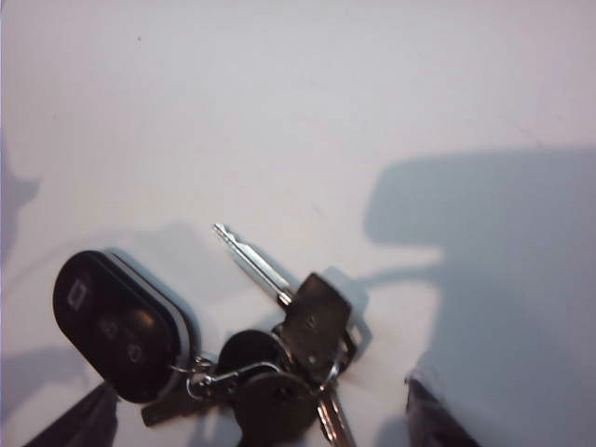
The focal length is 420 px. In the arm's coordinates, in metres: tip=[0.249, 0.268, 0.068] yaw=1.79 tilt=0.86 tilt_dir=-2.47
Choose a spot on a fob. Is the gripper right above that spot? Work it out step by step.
Fob: at (116, 326)
Going straight down, the gripper lands at: (316, 372)
Error right in the image ≈ -0.075 m
Error up in the image ≈ 0.010 m
Image right, in the arm's axes = (cos(yaw), sin(yaw)) = (cos(1.79), sin(1.79)) = (-0.217, 0.976)
Image up, in the arm's axes = (-sin(yaw), cos(yaw)) = (-0.976, -0.217)
Move = error right * image right + error up * image up = -0.075 * (-0.217, 0.976) + 0.010 * (-0.976, -0.217) = (0.007, -0.075) m
Target = tip + move = (0.249, 0.268) + (0.007, -0.075) = (0.256, 0.193) m
Distance to move = sqrt(0.007^2 + (-0.075)^2) = 0.075 m
Lined up (within 0.02 m)? 0.075 >= 0.02, so no
